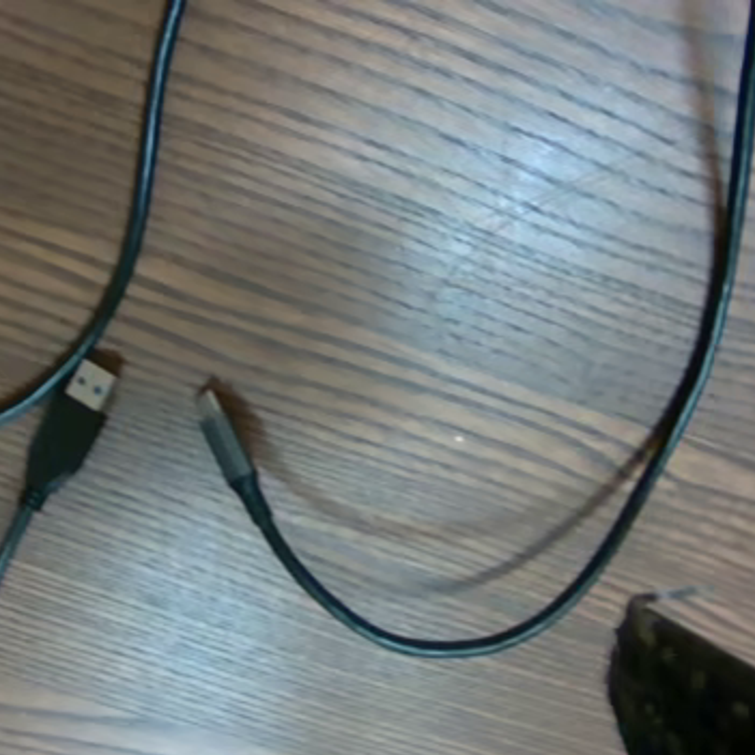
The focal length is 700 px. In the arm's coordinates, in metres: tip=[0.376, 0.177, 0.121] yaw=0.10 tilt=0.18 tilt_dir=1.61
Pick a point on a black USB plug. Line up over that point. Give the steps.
Black USB plug: pixel (74, 420)
Going straight down, the gripper lands at: (297, 385)
Error right in the image ≈ -0.067 m
Error up in the image ≈ -0.009 m
Image right, in the arm's axes = (cos(yaw), sin(yaw)) = (cos(0.10), sin(0.10)) = (0.995, 0.100)
Image up, in the arm's axes = (-sin(yaw), cos(yaw)) = (-0.100, 0.995)
Move = error right * image right + error up * image up = -0.067 * (0.995, 0.100) + (-0.009) * (-0.100, 0.995) = (-0.066, -0.016) m
New position = tip + move = (0.376, 0.177) + (-0.066, -0.016) = (0.310, 0.161) m
Distance to move = sqrt((-0.066)^2 + (-0.016)^2) = 0.068 m
Lined up to begin with (within 0.02 m)? 0.068 >= 0.02, so no
